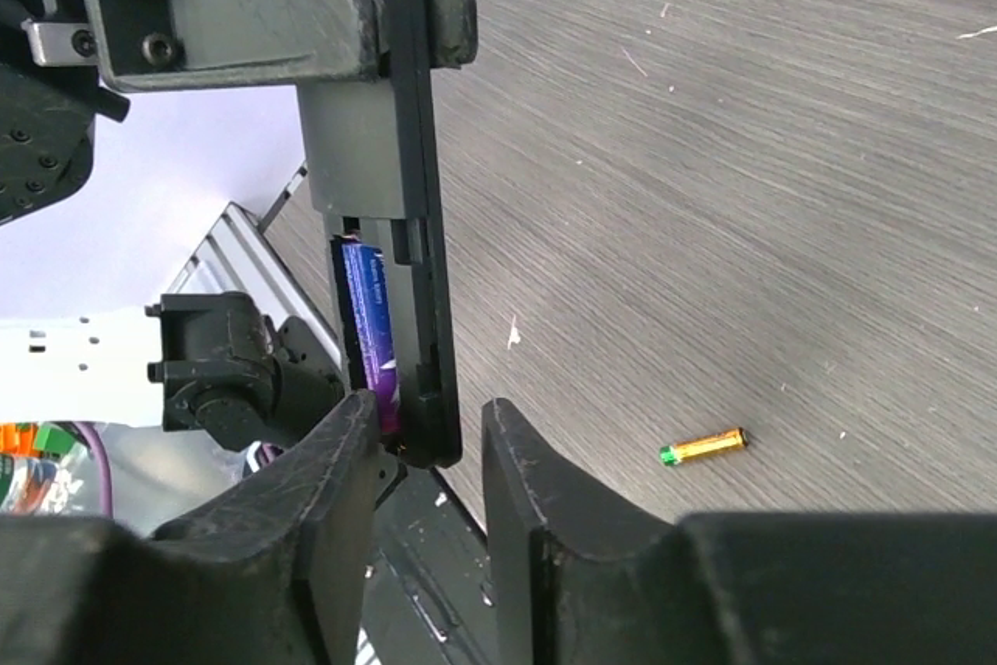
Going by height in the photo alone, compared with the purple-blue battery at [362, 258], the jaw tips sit lower.
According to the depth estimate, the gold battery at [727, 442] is 33.3 cm from the camera.
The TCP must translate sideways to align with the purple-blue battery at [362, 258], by 1.4 cm left.
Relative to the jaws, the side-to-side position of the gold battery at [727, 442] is 14.5 cm right.
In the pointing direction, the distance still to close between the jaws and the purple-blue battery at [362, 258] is 2.1 cm.
